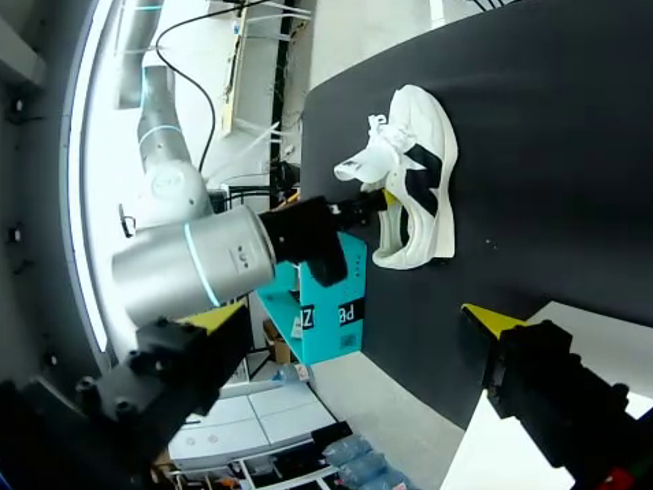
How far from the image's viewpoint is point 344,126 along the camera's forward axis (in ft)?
2.17

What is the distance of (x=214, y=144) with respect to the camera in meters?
2.96

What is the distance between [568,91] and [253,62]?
11.906 feet

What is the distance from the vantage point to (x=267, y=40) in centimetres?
292.1

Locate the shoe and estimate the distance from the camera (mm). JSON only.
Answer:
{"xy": [412, 179], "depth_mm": 376}

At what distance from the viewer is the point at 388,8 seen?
1405 mm

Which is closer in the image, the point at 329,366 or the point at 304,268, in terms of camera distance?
the point at 304,268

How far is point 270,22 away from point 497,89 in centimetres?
373.3

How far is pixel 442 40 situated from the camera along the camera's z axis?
1.167 ft

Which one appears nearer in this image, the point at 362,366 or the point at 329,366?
the point at 362,366

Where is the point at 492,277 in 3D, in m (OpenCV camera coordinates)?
(0.232, 0.052, 0.359)

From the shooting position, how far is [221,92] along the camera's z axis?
2.82 metres

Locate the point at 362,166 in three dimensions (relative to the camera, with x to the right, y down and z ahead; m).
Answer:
(0.045, -0.100, 0.357)

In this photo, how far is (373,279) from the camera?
0.63m

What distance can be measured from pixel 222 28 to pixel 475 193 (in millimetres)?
3615

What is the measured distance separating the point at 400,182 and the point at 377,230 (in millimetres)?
223

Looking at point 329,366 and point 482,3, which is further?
point 329,366

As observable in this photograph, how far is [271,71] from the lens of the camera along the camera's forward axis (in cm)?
309.0
